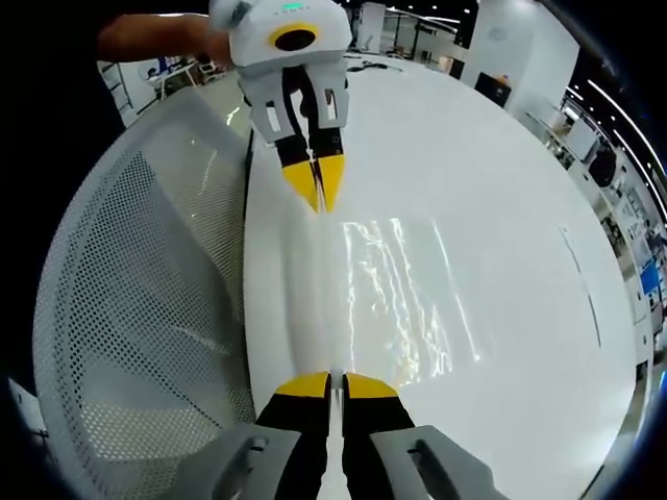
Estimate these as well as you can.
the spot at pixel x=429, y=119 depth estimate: 40.6 cm.
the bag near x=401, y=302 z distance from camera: 19.8 cm.
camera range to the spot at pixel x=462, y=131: 39.9 cm.
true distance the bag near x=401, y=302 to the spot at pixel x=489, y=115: 92.4 cm.
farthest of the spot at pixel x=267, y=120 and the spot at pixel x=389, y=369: The spot at pixel x=389, y=369.
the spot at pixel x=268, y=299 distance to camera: 19.4 cm.
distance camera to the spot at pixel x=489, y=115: 55.3 cm.
